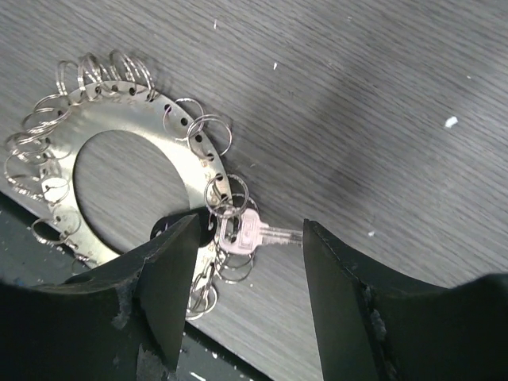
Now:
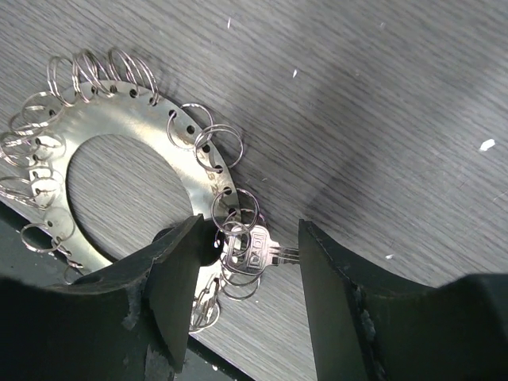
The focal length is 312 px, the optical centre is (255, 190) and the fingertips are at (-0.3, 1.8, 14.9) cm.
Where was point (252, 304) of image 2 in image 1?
[247, 288]
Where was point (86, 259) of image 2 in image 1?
[91, 251]
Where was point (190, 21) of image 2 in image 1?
[181, 24]
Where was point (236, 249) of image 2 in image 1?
[229, 232]
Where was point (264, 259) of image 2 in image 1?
[255, 239]
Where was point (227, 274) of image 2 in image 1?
[222, 258]
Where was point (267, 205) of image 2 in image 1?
[257, 190]
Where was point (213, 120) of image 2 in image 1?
[204, 112]
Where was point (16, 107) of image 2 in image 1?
[28, 110]
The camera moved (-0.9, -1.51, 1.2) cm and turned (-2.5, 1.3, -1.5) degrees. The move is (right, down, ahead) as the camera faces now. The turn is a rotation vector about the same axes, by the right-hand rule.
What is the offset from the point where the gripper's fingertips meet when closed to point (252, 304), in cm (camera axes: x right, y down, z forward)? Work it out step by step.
Match in image 1: (247, 288)
Lens distortion: small
Without the rotation = (247, 288) rotated by (2.5, -1.3, 1.5) degrees = (238, 273)
Parallax in y = 273 - 304 = -31 px
Pixels from centre = 273 - 190 = 83 px
Depth = (focal length × move down - pixels from centre × move ahead) / parallax = (312 × (-1.51) - 83 × 1.2) / (-31) = (-471.12 - 99.6) / (-31) = -570.72 / (-31) = 18.4 cm
Right of the camera = (x - centre x) × depth / focal length = (252 - 255) × 18.4 / 312 = -0.2 cm
Down from the camera = (y - centre y) × depth / focal length = (304 - 190) × 18.4 / 312 = 6.7 cm
From the fingertips = (right, down, depth) - fingertips = (-0.2, 6.7, 18.4) - (-0.3, 1.8, 14.9) = (0.1, 4.9, 3.5) cm
Is that point where the fingertips would close? no
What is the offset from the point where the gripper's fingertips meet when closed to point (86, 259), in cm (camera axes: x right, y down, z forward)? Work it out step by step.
Match in image 1: (91, 251)
Lens distortion: small
Without the rotation = (91, 251) rotated by (2.5, -1.3, 1.5) degrees = (82, 233)
Parallax in y = 233 - 259 = -26 px
Pixels from centre = 233 - 190 = 43 px
Depth = (focal length × move down - pixels from centre × move ahead) / parallax = (312 × (-1.51) - 43 × 1.2) / (-26) = (-471.12 - 51.6) / (-26) = -522.72 / (-26) = 20.1 cm
Right of the camera = (x - centre x) × depth / focal length = (86 - 255) × 20.1 / 312 = -10.9 cm
Down from the camera = (y - centre y) × depth / focal length = (259 - 190) × 20.1 / 312 = 4.4 cm
From the fingertips = (right, down, depth) - fingertips = (-10.9, 4.4, 20.1) - (-0.3, 1.8, 14.9) = (-10.6, 2.6, 5.2) cm
Is that point where the fingertips would close? no
